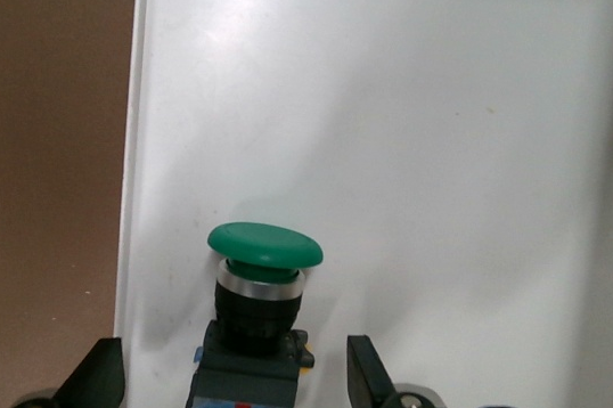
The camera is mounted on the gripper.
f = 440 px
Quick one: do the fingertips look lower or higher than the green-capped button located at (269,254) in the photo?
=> The fingertips are lower in the photo.
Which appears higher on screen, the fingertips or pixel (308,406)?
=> The fingertips are higher in the camera image.
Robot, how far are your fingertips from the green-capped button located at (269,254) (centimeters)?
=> About 5.0 centimeters straight-line.
